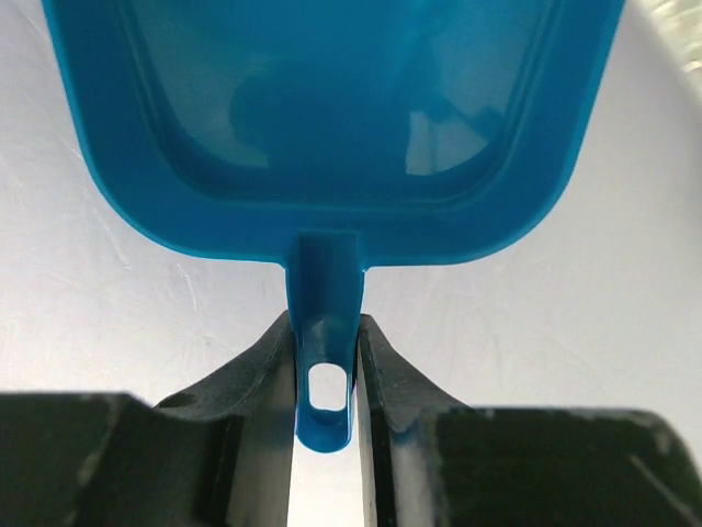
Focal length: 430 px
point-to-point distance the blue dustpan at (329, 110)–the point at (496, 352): 230 millimeters
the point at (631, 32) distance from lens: 214 millimeters
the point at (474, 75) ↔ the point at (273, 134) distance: 51 millimeters
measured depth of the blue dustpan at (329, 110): 106 millimeters
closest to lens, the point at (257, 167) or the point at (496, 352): The point at (257, 167)
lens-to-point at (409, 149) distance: 110 millimeters
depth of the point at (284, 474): 105 millimeters
